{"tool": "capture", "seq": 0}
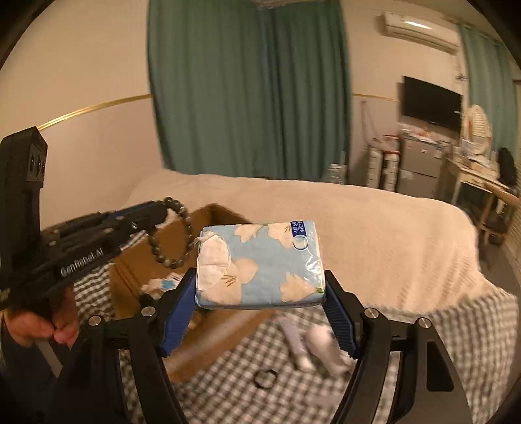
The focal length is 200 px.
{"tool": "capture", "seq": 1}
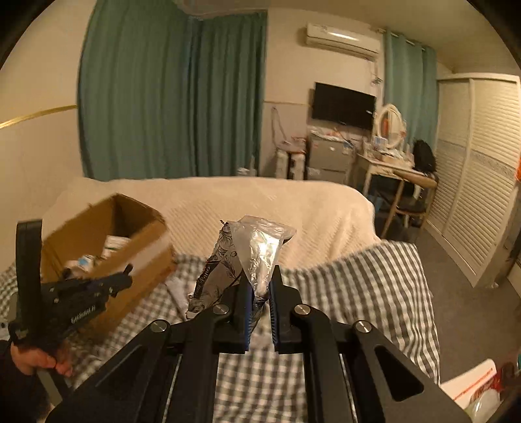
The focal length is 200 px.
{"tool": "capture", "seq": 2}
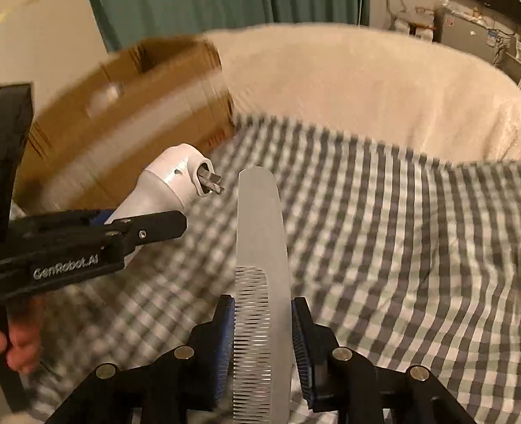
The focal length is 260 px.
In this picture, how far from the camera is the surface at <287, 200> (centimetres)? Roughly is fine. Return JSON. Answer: {"answer_cm": 28}
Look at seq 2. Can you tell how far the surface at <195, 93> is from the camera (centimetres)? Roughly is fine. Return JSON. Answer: {"answer_cm": 25}
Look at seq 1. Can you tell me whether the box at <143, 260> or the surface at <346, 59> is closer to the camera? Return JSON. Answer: {"answer": "box at <143, 260>"}
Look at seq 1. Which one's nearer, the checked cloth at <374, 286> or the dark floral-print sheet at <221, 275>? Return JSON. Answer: {"answer": "dark floral-print sheet"}
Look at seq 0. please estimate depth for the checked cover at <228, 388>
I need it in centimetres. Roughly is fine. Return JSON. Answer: {"answer_cm": 23}
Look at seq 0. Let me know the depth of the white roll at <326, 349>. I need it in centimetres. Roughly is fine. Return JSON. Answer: {"answer_cm": 24}
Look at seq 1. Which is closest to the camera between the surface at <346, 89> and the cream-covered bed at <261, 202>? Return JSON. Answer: {"answer": "cream-covered bed at <261, 202>"}
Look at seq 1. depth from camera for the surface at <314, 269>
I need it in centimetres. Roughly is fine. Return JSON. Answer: {"answer_cm": 41}
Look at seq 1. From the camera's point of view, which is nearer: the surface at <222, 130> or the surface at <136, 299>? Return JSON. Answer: {"answer": "surface at <136, 299>"}
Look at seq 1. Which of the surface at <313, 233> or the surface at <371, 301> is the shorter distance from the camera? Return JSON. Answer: {"answer": "surface at <371, 301>"}
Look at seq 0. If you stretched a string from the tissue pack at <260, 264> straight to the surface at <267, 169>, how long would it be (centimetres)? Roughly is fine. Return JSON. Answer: {"answer_cm": 227}
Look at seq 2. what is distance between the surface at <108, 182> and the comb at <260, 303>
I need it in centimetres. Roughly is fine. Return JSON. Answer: {"answer_cm": 18}
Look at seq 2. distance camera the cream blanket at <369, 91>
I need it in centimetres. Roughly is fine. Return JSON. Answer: {"answer_cm": 33}
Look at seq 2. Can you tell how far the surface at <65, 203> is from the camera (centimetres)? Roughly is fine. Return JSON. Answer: {"answer_cm": 19}
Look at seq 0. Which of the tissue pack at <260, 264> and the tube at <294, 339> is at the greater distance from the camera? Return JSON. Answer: {"answer": "tube"}
